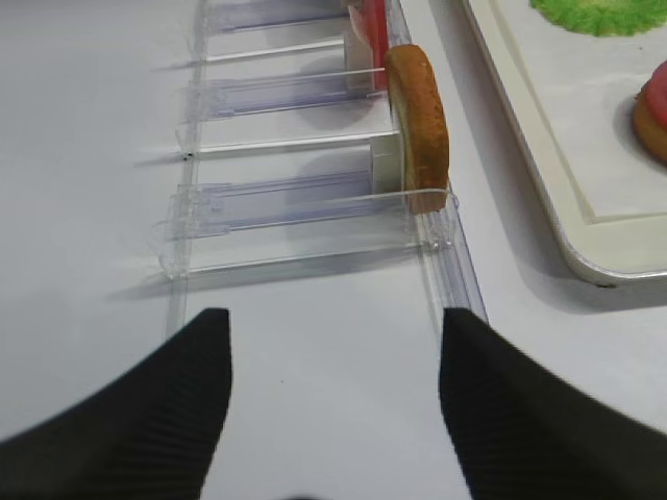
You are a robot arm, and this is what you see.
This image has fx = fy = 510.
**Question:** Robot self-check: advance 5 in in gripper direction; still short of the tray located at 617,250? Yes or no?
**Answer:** Yes

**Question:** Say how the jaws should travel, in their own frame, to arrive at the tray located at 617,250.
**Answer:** 6.7 in right / 2.2 in down / 7.0 in forward

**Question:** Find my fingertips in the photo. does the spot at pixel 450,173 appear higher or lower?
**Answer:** Higher

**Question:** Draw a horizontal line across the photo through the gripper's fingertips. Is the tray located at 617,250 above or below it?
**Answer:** Above

